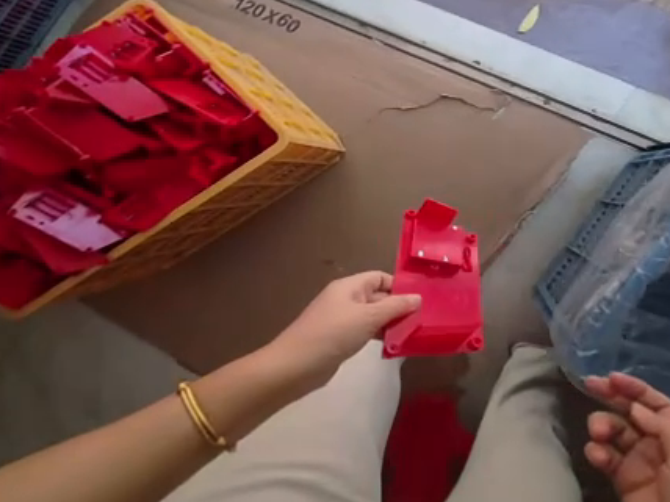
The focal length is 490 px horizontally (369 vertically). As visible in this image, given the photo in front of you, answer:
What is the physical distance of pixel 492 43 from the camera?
3.363 ft

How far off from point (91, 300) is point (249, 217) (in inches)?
25.30

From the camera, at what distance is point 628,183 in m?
0.912

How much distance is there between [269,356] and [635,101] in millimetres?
1155

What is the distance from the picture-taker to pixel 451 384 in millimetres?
1307

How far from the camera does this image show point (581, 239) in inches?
38.80

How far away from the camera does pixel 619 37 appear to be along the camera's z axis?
0.969m

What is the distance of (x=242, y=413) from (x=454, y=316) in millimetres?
172

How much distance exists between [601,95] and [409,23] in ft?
1.740

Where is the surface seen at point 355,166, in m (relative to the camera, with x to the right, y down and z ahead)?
(0.052, -0.281, 1.227)

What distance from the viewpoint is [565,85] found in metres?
1.020

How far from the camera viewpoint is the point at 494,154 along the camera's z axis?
1103 millimetres

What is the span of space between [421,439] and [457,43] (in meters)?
1.227

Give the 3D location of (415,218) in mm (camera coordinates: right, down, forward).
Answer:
(79, -42, 476)

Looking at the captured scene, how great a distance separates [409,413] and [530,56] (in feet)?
3.873

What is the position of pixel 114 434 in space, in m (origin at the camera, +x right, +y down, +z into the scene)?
(-0.120, 0.129, 0.346)

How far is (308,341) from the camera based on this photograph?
0.357 metres

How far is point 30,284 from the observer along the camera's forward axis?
0.984 m
